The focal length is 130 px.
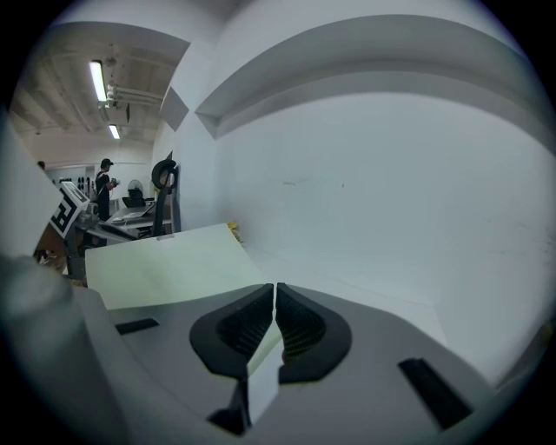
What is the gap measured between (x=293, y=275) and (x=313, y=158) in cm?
39.5

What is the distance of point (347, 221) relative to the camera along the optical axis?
343mm

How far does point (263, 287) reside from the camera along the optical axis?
99 mm

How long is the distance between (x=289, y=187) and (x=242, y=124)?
0.437 metres

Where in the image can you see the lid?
(166, 265)

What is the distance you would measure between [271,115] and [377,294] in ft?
2.409

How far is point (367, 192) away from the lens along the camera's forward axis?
12.01 inches

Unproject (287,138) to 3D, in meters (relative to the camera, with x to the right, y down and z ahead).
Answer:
(0.031, -0.292, 0.426)

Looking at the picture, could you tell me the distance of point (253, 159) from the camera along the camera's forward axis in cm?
53.7

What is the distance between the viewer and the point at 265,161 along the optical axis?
498mm

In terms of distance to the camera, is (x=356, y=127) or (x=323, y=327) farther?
(x=356, y=127)

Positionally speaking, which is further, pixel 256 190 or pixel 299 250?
pixel 256 190

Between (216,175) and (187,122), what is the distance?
38.2 cm

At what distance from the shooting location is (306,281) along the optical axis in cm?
40.7

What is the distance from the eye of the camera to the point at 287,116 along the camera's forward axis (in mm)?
414

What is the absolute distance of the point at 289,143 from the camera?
425mm

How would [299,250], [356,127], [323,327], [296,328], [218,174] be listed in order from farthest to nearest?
1. [218,174]
2. [299,250]
3. [356,127]
4. [296,328]
5. [323,327]

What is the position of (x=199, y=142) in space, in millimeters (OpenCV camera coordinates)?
(-488, -472, 664)
